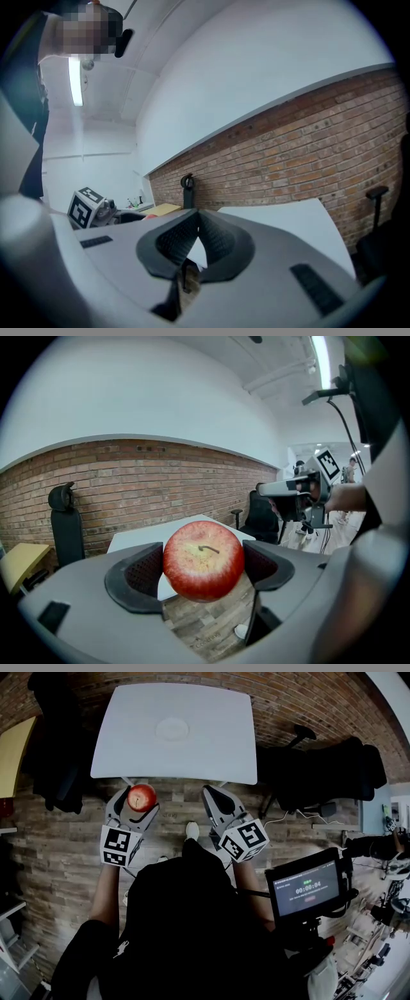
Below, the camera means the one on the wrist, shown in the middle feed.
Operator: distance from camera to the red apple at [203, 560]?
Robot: 7.9 cm
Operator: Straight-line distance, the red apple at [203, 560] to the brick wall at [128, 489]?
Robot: 75.0 cm
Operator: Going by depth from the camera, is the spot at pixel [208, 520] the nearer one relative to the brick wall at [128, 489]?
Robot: nope
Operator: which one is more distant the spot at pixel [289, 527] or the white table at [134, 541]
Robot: the spot at pixel [289, 527]
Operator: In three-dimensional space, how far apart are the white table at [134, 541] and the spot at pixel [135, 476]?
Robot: 44.4 cm
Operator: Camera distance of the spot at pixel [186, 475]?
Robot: 84.3 cm
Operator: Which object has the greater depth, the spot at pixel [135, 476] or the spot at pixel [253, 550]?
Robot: the spot at pixel [135, 476]
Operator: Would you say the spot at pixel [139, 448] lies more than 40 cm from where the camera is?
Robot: yep
